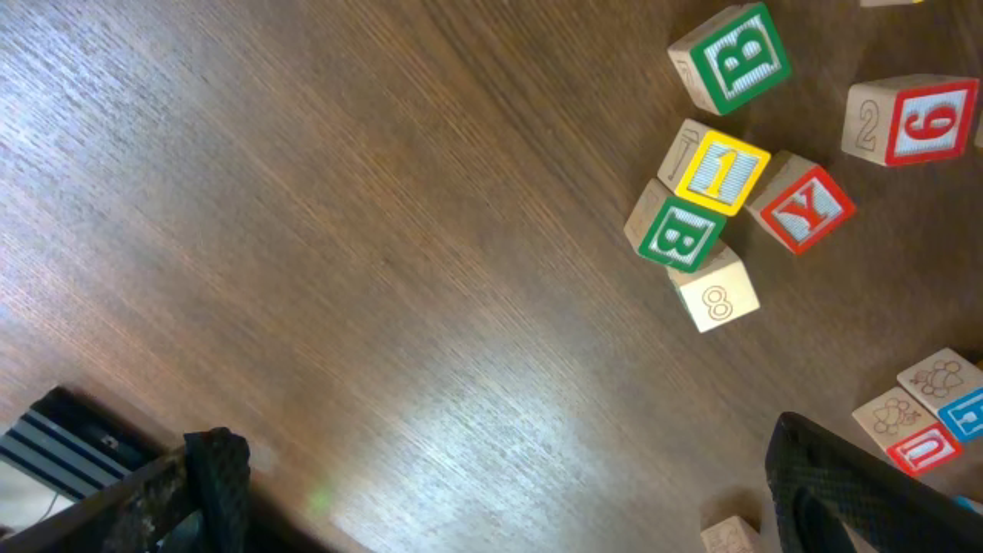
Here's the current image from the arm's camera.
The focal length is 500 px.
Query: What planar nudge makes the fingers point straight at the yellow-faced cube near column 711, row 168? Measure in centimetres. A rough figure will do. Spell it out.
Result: right: nine centimetres, up: two centimetres
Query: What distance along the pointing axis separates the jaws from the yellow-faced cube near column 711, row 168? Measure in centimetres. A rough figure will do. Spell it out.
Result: fourteen centimetres
